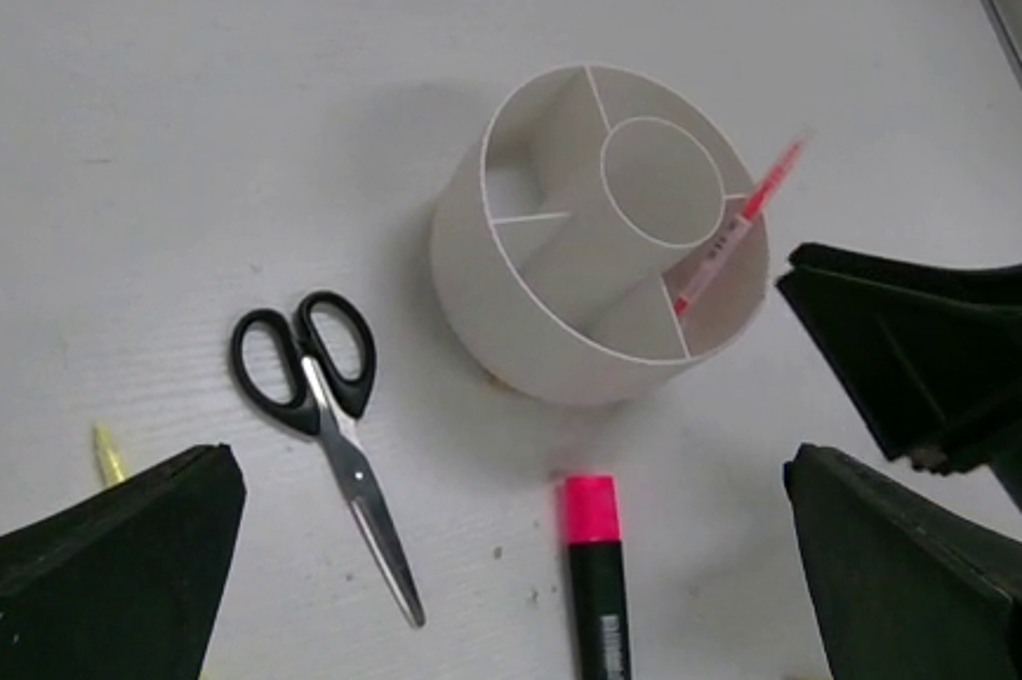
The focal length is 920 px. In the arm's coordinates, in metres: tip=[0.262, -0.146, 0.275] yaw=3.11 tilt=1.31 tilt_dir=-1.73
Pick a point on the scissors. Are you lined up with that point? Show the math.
Scissors: pixel (321, 410)
Spot straight below the gripper: (263, 631)
Gap right in the image ≈ 0.014 m
Gap up in the image ≈ 0.095 m
Image right, in the arm's axes = (cos(yaw), sin(yaw)) = (cos(3.11), sin(3.11)) = (-1.000, 0.032)
Image up, in the arm's axes = (-sin(yaw), cos(yaw)) = (-0.032, -1.000)
Move = gap right × image right + gap up × image up = 0.014 × (-1.000, 0.032) + 0.095 × (-0.032, -1.000) = (-0.017, -0.095) m
New position = tip + move = (0.262, -0.146) + (-0.017, -0.095) = (0.245, -0.241) m
Length of the move = √((-0.017)² + (-0.095)²) = 0.097 m
Lined up (within 0.02 m)? 0.097 ≥ 0.02, so no
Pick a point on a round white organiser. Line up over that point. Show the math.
Round white organiser: pixel (599, 187)
Spot straight below the gripper: (263, 631)
Gap right in the image ≈ 0.097 m
Gap up in the image ≈ 0.167 m
Image right, in the arm's axes = (cos(yaw), sin(yaw)) = (cos(3.11), sin(3.11)) = (-1.000, 0.032)
Image up, in the arm's axes = (-sin(yaw), cos(yaw)) = (-0.032, -1.000)
Move = gap right × image right + gap up × image up = 0.097 × (-1.000, 0.032) + 0.167 × (-0.032, -1.000) = (-0.102, -0.164) m
New position = tip + move = (0.262, -0.146) + (-0.102, -0.164) = (0.160, -0.310) m
Length of the move = √((-0.102)² + (-0.164)²) = 0.193 m
Already lined up (within 0.02 m)? 0.193 ≥ 0.02, so no
